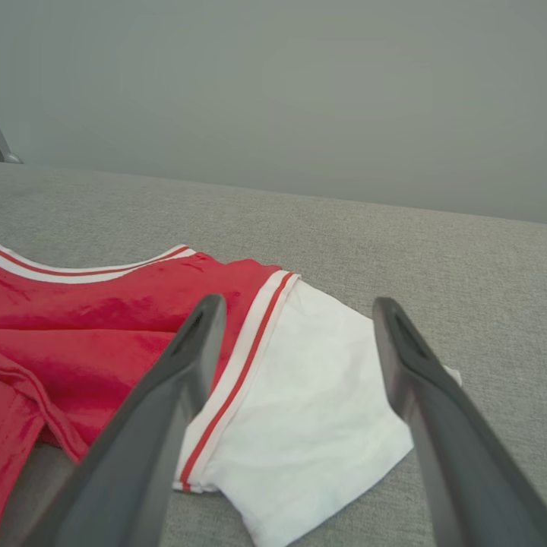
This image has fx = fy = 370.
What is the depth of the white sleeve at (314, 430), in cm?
17.6
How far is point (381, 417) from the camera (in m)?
0.189
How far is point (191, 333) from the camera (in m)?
0.090
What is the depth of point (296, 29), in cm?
46.9
